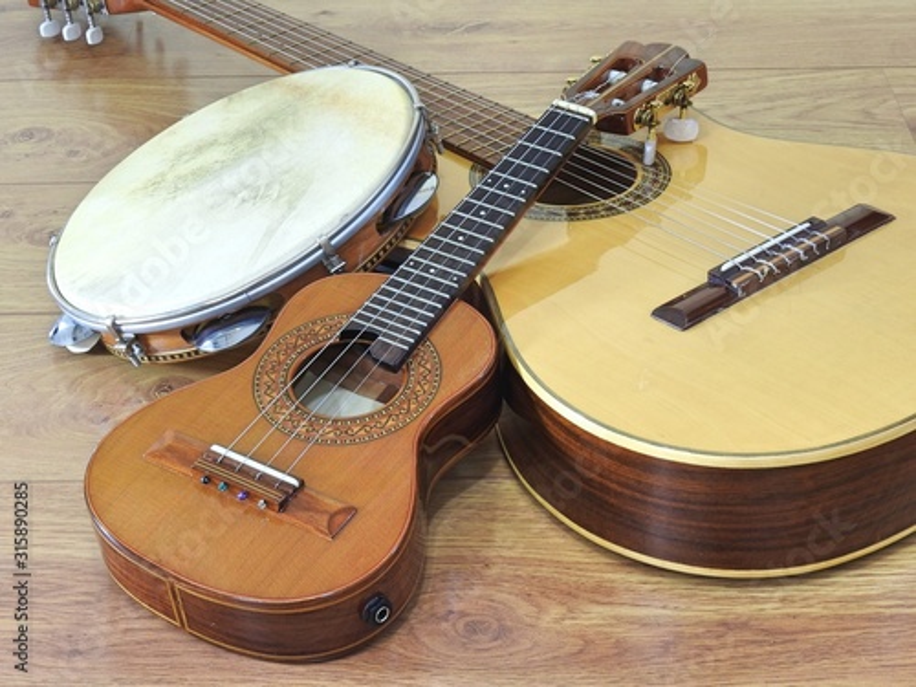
1. Which object is bigger overall: the tambourine or the guitar bridge at (768, 264)? Answer in a sentence.
Judging true size, the larger of the tambourine and the guitar bridge at (768, 264) is the tambourine.
2. i need the depth for the guitar bridge at (768, 264)
Answer in a sentence.
As far as I can tell, the guitar bridge at (768, 264) is 4.3 feet from the camera.
3. The acoustic guitar at (338, 424) and the tuning peg at (682, 121): distance? Answer in a sentence.
Between the acoustic guitar at (338, 424) and the tuning peg at (682, 121), the distance is 1.3 feet.
